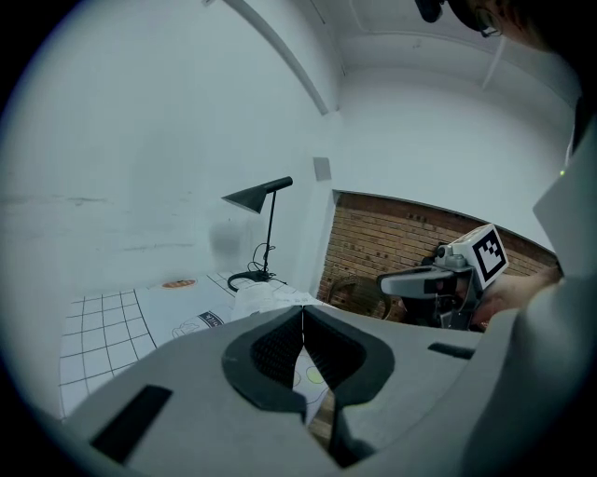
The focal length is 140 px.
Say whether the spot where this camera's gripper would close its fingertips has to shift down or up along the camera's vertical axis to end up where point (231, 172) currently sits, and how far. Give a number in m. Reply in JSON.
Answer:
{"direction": "up", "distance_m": 0.353}

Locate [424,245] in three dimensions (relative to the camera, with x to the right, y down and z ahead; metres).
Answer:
(1.137, 0.072, 1.028)

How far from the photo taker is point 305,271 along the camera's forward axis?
1.363m

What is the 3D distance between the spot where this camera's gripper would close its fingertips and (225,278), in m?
0.598

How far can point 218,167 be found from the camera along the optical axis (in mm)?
520

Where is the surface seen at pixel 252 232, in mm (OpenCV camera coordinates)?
(-267, -30, 782)

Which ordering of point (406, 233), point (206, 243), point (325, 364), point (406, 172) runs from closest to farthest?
point (325, 364) → point (206, 243) → point (406, 172) → point (406, 233)

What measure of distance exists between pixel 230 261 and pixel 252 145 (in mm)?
609

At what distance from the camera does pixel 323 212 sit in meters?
1.281

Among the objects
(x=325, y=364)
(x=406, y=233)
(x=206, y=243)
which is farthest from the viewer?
(x=406, y=233)

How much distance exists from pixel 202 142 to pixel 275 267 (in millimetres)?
895

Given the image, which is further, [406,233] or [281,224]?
[406,233]

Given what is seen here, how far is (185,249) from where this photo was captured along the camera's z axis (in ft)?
1.557

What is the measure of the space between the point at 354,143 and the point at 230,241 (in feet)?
4.412

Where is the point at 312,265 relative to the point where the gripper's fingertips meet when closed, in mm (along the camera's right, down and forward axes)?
(116, 221, 1228)

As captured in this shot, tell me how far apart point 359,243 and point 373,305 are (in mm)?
597

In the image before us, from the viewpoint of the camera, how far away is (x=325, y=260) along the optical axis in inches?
59.09

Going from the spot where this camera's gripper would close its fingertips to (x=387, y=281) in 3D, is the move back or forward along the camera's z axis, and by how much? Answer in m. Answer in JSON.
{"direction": "forward", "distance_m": 0.060}

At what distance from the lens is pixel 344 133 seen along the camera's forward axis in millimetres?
1172

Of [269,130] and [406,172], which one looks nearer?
[269,130]

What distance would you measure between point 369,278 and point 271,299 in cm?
115.7

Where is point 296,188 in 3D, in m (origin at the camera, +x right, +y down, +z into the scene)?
(-0.023, -0.380, 1.056)

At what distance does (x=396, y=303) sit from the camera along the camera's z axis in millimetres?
1141

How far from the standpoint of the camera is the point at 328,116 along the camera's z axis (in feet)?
3.728

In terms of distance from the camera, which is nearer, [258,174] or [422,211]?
[258,174]

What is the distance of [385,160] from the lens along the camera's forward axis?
102.4 centimetres

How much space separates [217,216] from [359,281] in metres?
1.257
